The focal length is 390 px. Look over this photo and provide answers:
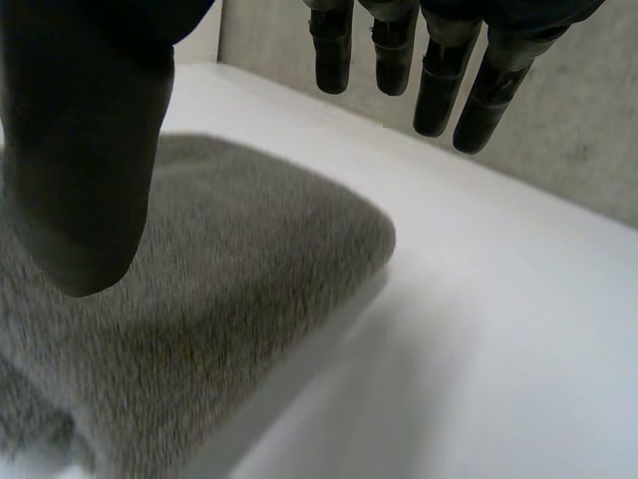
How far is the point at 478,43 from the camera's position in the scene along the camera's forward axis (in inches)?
23.75

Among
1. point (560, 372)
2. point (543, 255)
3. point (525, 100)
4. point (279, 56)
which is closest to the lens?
point (560, 372)

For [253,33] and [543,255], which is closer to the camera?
[543,255]

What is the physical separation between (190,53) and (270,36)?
183 mm

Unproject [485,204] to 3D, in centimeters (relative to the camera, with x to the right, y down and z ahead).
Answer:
(22.7, -4.3, 52.1)

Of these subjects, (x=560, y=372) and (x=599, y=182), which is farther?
(x=599, y=182)

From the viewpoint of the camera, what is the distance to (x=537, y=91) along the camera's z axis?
0.574 metres

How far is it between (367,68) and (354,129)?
137 millimetres

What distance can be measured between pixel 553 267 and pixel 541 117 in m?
0.276

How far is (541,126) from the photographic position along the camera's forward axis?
1.913ft

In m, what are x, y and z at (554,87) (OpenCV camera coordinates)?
(0.344, -0.214, 0.560)

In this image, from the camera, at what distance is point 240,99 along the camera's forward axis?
70.1 centimetres

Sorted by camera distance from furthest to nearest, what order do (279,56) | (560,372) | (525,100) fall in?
1. (279,56)
2. (525,100)
3. (560,372)

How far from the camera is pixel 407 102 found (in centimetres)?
69.8

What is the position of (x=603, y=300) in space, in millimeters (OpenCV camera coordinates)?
(289, 65, 390)

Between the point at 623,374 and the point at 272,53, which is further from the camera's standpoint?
the point at 272,53

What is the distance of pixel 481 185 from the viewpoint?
578 mm

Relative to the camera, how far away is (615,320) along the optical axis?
1.210 ft

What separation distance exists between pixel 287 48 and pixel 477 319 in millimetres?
700

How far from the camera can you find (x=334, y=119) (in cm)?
70.9

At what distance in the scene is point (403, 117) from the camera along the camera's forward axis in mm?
711

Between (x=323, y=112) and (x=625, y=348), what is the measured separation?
1.877 feet

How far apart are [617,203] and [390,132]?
1.189 ft
